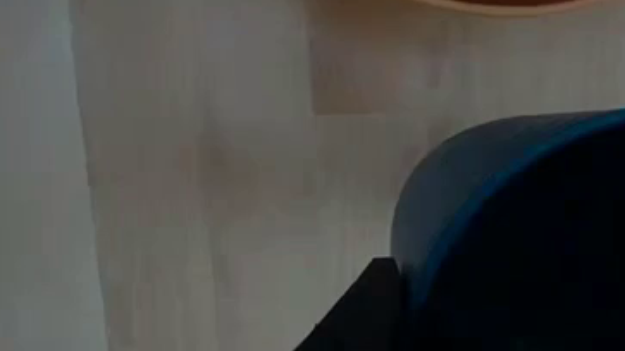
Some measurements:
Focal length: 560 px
[INFO] pixel (422, 276) z-depth: 84 mm.
[INFO] direct distance pixel (18, 85)–pixel (470, 55): 164 mm.
[INFO] pixel (470, 55) depth estimate: 204 mm.
[INFO] range to pixel (133, 248): 215 mm.
[INFO] pixel (307, 221) / pixel (164, 98) distance: 69 mm.
[INFO] depth reading for pixel (164, 98): 207 mm.
